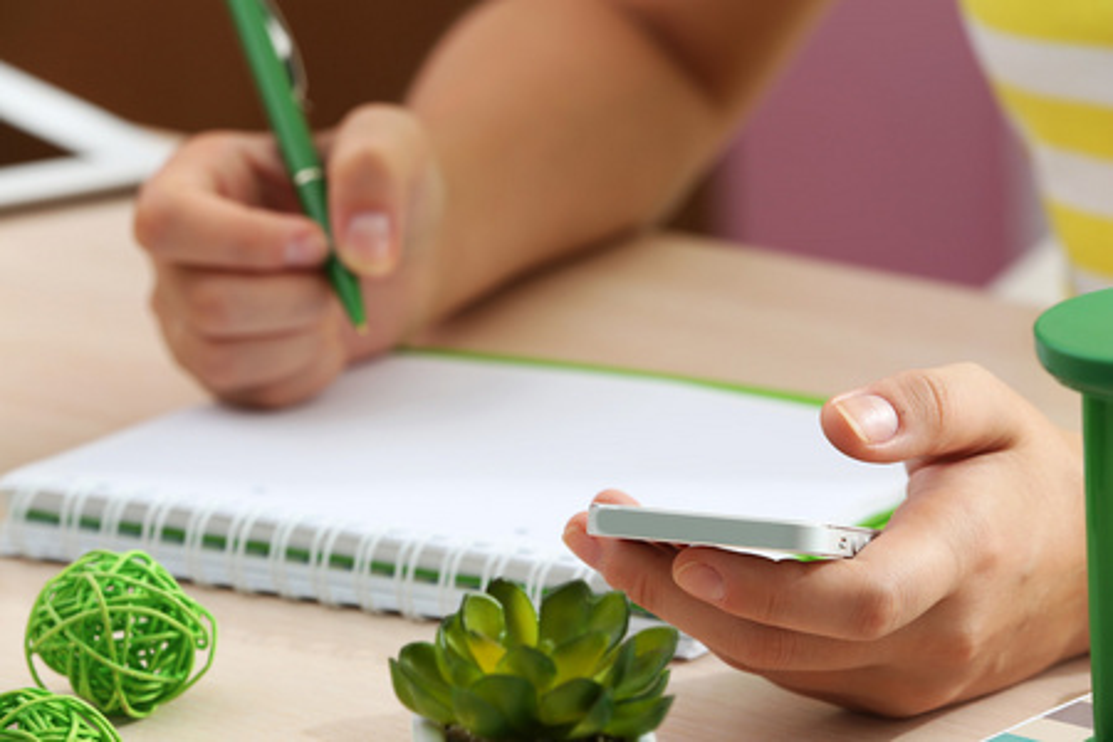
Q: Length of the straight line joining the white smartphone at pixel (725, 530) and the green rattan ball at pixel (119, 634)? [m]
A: 0.243 m
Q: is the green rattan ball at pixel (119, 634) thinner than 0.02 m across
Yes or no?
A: no
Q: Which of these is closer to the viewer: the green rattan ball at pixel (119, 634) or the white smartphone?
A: the white smartphone
